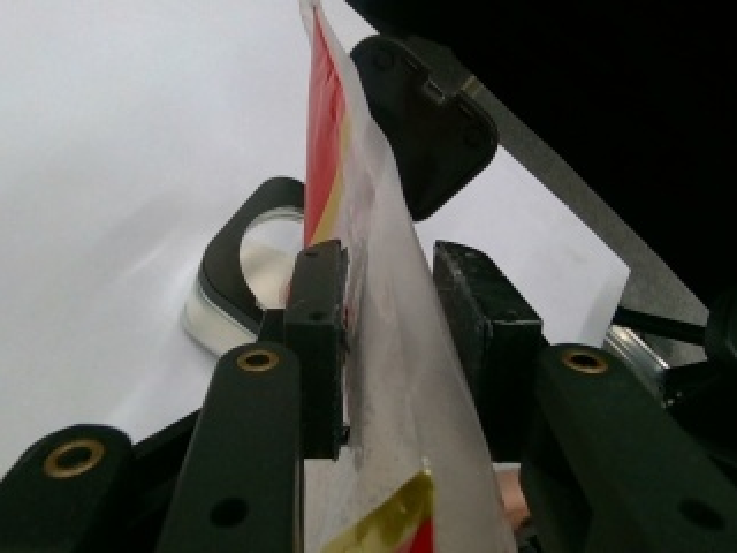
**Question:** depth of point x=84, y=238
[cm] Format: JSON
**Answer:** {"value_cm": 26.8}

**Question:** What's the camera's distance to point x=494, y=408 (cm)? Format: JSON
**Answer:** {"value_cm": 8.2}

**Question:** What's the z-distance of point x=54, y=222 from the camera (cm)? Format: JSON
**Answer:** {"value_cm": 26.3}

